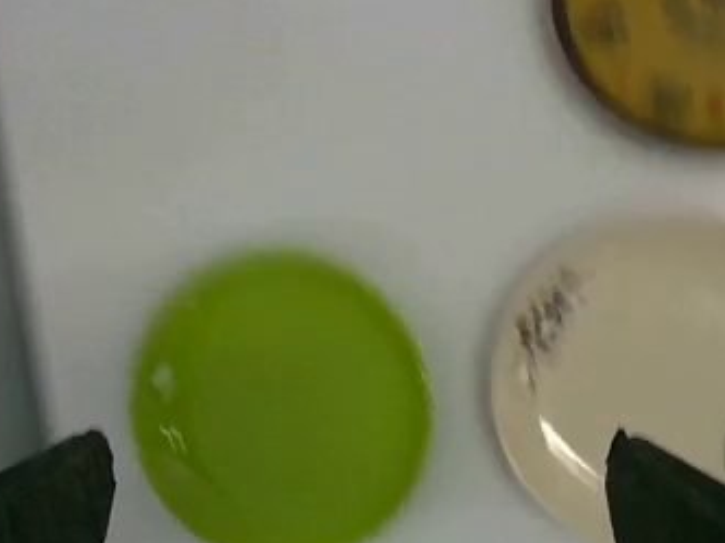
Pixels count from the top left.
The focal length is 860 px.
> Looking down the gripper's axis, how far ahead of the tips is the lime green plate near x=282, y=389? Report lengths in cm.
Around 16.1 centimetres
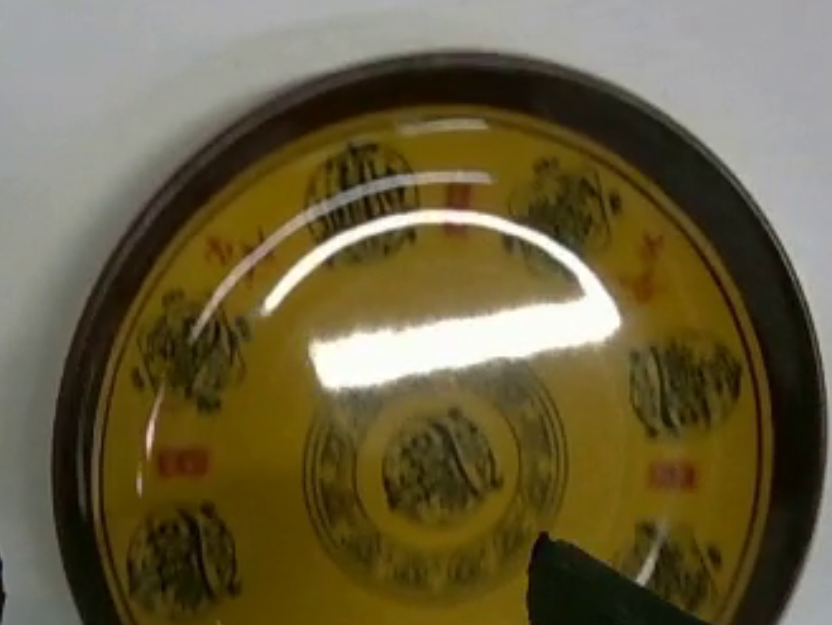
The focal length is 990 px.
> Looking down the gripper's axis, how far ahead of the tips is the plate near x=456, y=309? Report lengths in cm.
Around 6.2 centimetres
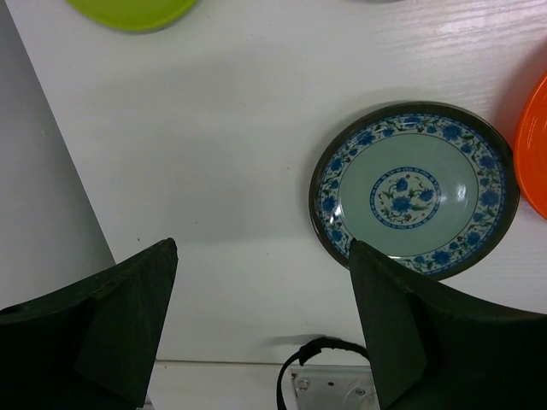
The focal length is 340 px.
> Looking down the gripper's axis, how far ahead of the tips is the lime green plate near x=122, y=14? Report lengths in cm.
Around 18.1 centimetres
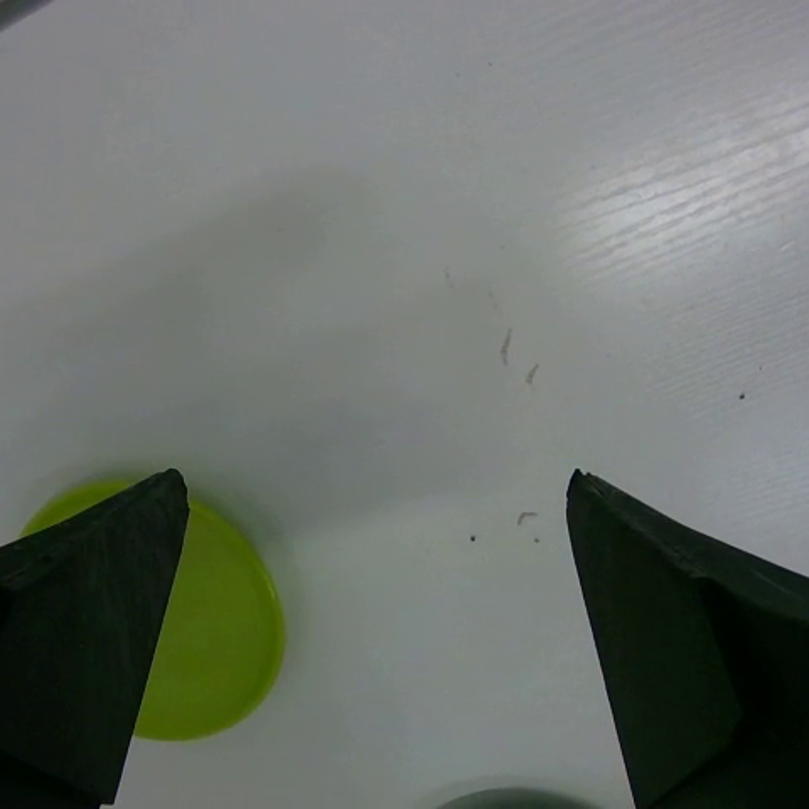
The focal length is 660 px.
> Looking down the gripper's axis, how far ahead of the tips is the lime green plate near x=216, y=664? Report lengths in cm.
Around 4.0 centimetres
